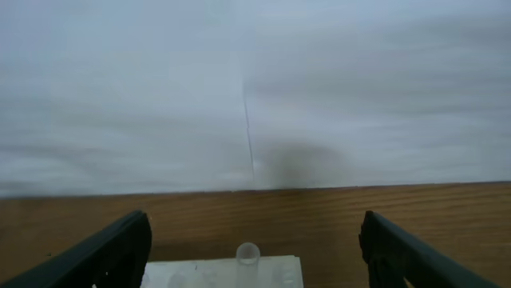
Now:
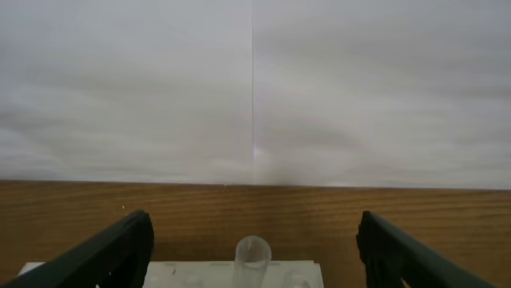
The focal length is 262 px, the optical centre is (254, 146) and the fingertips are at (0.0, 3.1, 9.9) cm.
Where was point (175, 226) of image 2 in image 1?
[193, 228]
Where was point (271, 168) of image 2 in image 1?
[271, 176]
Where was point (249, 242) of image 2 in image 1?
[245, 247]
